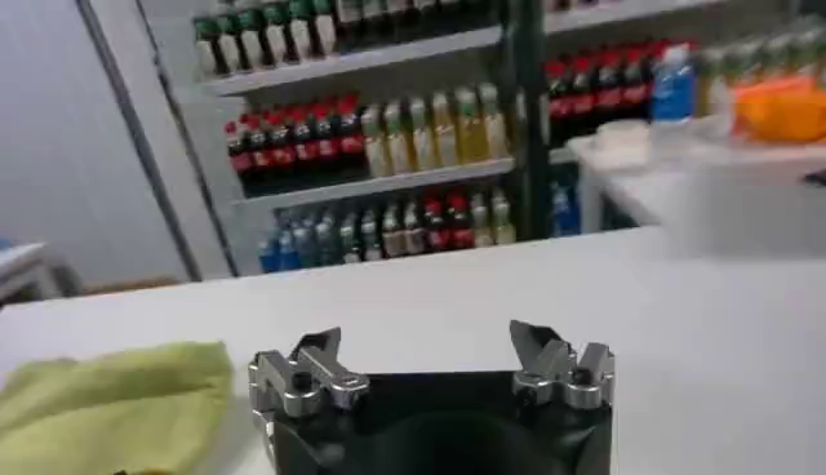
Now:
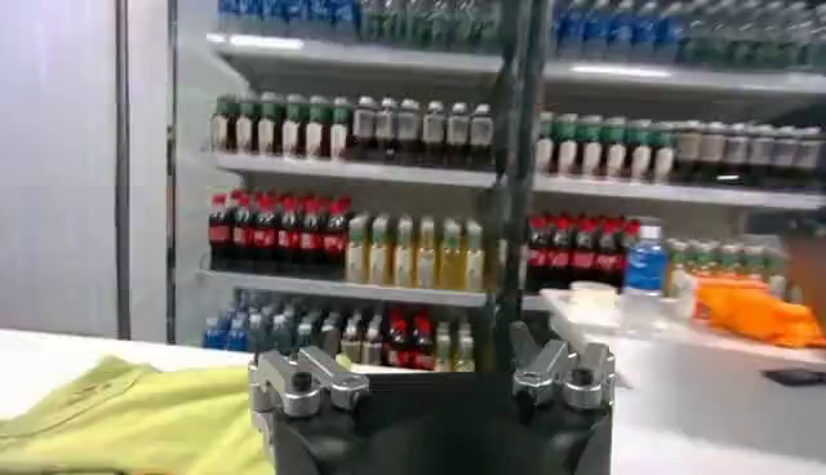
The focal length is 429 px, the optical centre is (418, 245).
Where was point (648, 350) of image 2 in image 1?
[678, 183]
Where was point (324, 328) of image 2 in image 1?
[364, 226]
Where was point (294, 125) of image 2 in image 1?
[278, 29]
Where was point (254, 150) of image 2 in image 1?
[247, 67]
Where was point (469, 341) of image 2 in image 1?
[504, 207]
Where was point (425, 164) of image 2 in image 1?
[423, 35]
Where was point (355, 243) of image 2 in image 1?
[372, 138]
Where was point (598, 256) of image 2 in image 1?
[624, 90]
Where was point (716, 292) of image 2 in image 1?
[757, 101]
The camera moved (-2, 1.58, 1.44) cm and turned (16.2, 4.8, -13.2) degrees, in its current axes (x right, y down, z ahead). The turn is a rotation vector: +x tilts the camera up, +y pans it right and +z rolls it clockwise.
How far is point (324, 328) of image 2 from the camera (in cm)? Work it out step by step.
In image 1: (364, 226)
Lens distortion: small
Corrected for the turn = (364, 226) rotated by (-16.2, -4.8, 13.2) degrees = (317, 332)
Parallax in x = 317 - 324 = -7 px, too small to triangulate
Estimated depth ~ 132.2 cm
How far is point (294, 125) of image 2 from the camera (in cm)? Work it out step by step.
In image 1: (278, 29)
Lens distortion: small
Corrected for the turn = (278, 29) rotated by (-16.2, -4.8, 13.2) degrees = (290, 134)
Parallax in y = 134 - 125 = 9 px, too small to triangulate
Estimated depth ~ 127.0 cm
